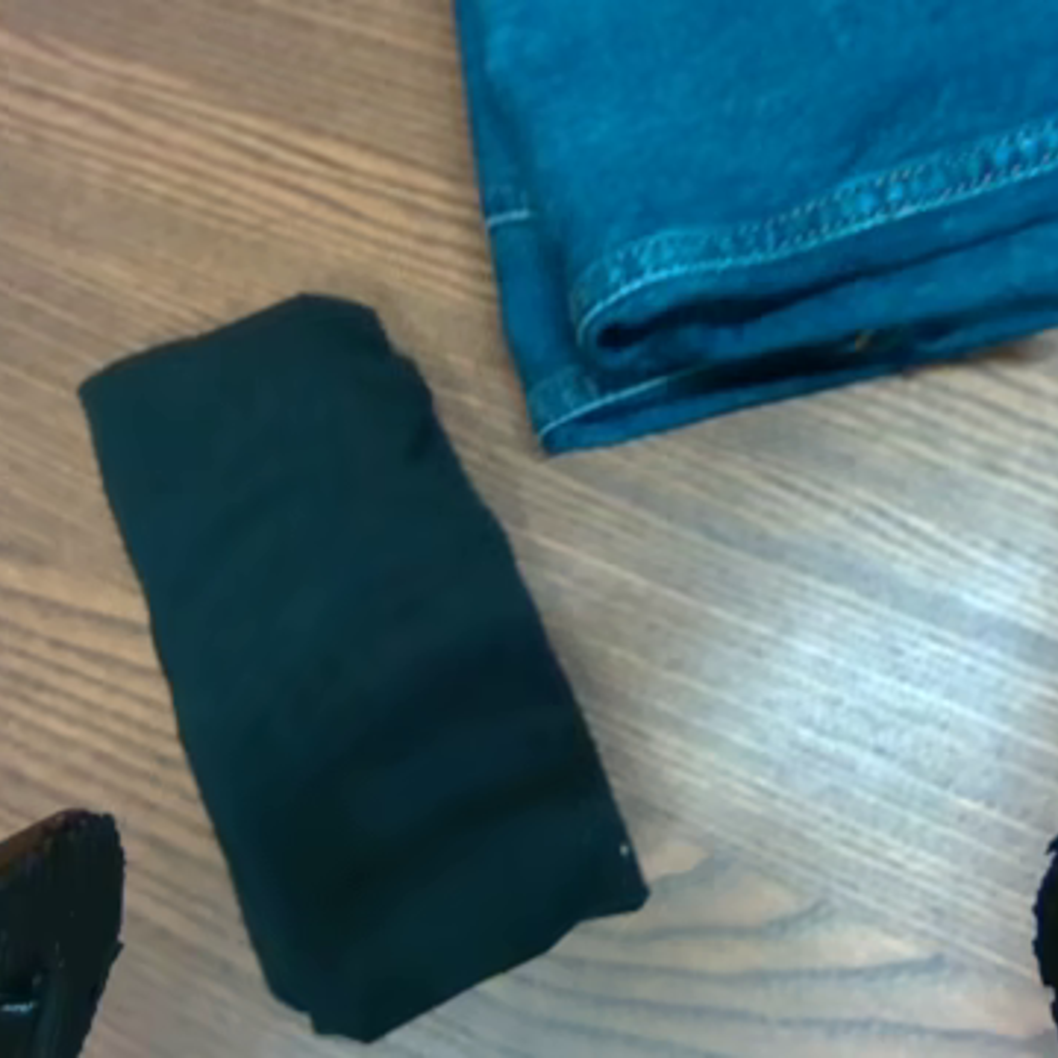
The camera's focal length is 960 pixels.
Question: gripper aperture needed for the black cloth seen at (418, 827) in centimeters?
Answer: 9.9 cm.

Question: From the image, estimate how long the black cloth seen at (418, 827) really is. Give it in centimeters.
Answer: 18.4 cm.

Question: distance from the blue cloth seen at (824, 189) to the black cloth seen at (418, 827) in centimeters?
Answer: 18.0 cm.

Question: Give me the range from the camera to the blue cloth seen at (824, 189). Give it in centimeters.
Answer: 22.1 cm.

